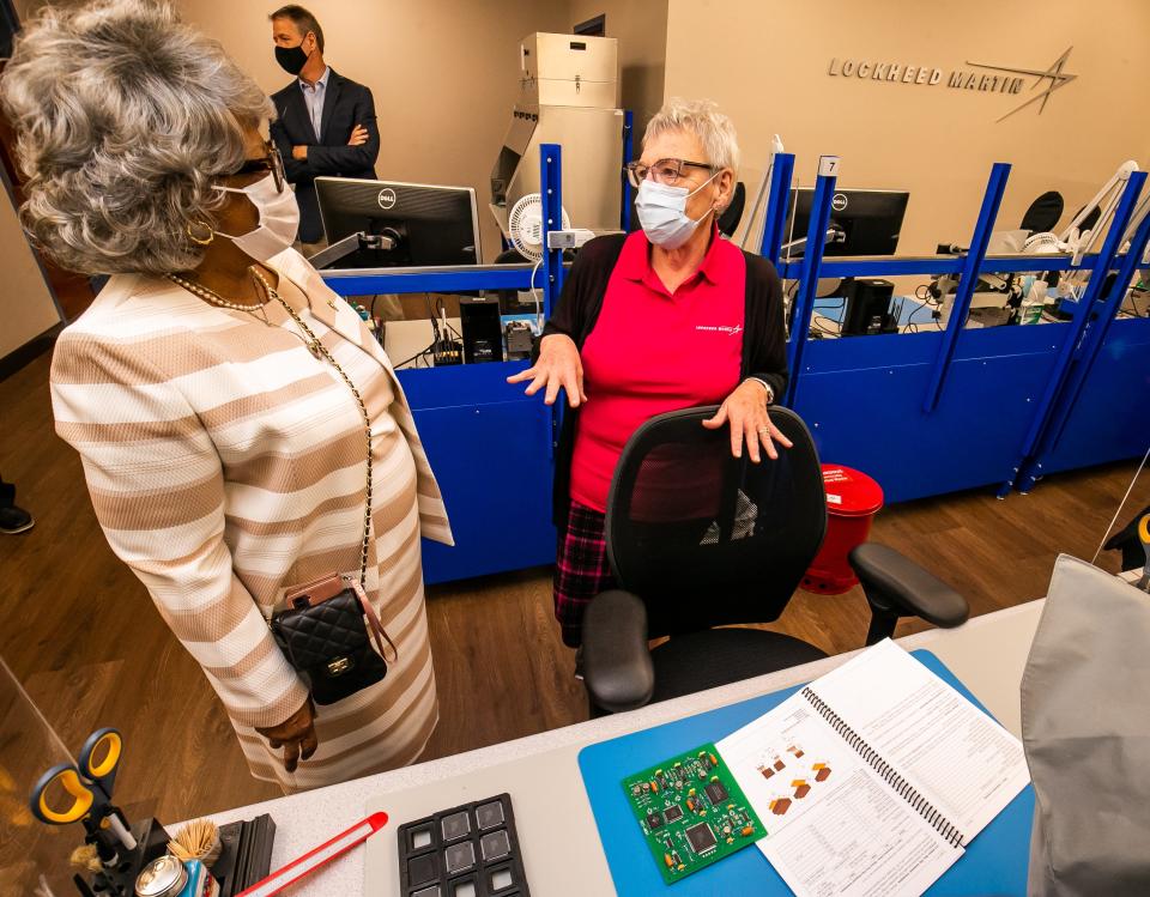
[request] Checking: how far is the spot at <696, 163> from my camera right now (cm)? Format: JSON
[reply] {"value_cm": 125}
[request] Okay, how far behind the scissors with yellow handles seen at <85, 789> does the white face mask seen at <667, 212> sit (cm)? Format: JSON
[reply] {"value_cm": 63}
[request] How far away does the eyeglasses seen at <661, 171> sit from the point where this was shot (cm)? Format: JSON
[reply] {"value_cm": 128}
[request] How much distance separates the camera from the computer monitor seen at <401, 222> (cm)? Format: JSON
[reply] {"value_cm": 174}
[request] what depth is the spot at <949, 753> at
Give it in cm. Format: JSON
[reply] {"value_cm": 82}
